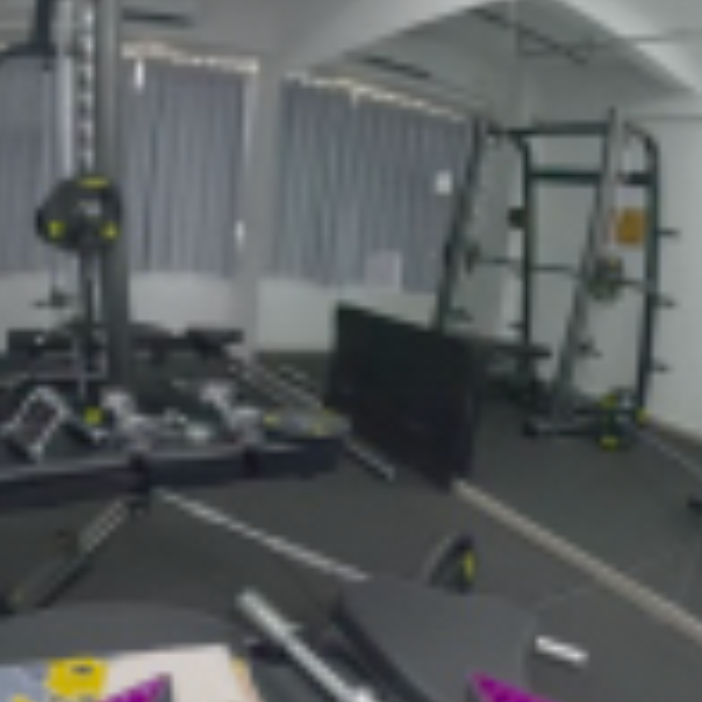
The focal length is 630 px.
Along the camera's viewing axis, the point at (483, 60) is 588.0 centimetres out.
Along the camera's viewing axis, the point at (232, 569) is 196.9 centimetres out.
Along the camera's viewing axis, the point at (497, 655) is 81.2 centimetres out.
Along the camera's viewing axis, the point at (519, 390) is 536.3 centimetres out.
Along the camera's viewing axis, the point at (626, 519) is 286.1 centimetres out.
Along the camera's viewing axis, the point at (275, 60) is 482.6 centimetres out.
